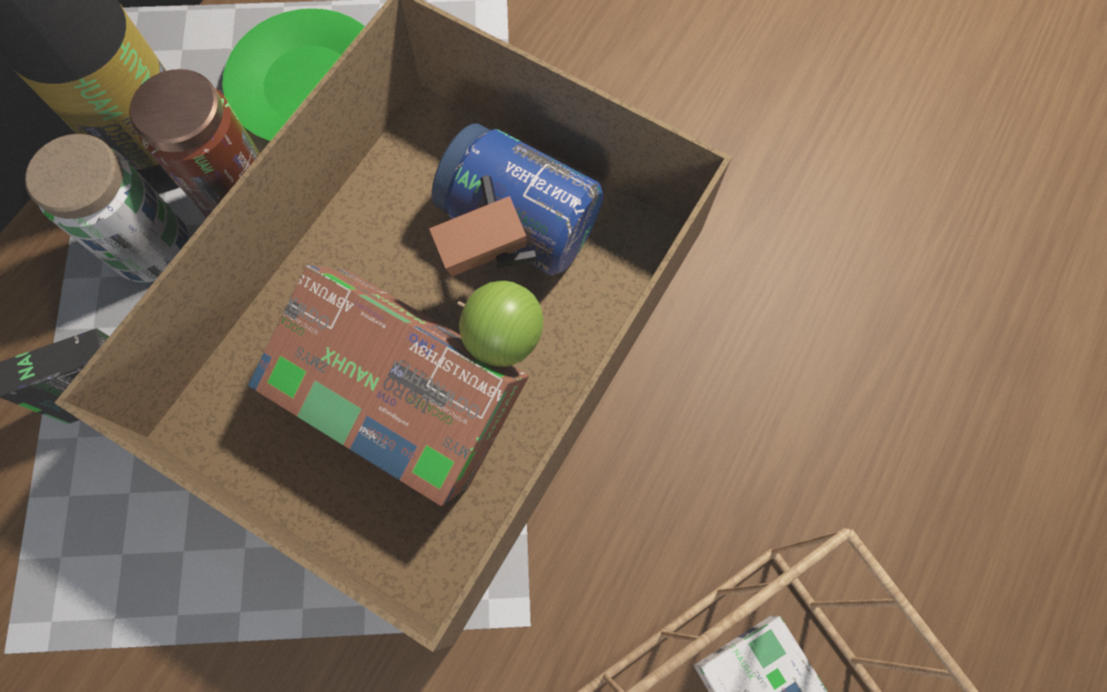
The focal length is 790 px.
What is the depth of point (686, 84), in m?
0.752
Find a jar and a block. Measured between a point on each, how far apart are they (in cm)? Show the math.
Jar: at (105, 206), depth ≈ 58.0 cm
Block: at (479, 236), depth ≈ 56.7 cm
Difference in the image plane ≈ 27.5 cm
Depth difference = 58.0 − 56.7 = 1.3 cm
Straight-line distance = √(difference in the image plane² + depth difference²) = √(27.5² + 1.3²) = 27.5 cm
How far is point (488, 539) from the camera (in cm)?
61.5
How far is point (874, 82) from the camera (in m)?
0.755
